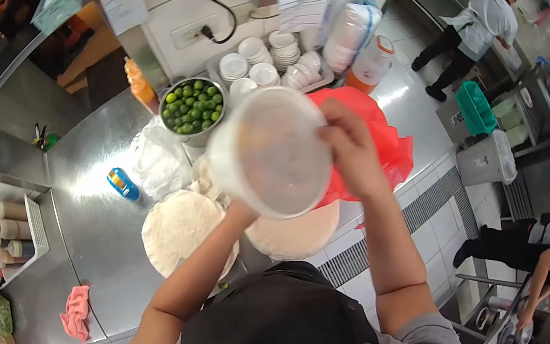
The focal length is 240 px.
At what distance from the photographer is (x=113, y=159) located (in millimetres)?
616

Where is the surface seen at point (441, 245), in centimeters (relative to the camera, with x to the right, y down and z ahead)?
(143.9, 56.8, 156.1)

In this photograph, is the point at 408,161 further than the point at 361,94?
No

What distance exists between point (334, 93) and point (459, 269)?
2.14 meters

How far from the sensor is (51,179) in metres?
0.58

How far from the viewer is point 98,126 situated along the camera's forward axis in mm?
640

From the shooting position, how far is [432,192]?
170.2 centimetres

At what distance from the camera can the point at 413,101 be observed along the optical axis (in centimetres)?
213.3

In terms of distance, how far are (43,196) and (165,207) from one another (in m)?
0.58

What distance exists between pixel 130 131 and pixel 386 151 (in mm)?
730

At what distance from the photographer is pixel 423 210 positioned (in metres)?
1.65

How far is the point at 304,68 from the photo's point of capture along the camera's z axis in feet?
2.06

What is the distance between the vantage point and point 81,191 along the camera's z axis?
1.920ft

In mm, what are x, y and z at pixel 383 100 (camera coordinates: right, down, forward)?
(1296, -862, 2484)

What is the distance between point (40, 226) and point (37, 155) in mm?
307

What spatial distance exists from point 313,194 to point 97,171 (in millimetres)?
710

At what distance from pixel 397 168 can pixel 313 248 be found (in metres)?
0.29

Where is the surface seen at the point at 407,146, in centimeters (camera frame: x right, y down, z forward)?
(30.0, -6.3, 46.8)

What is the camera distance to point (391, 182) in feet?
1.63
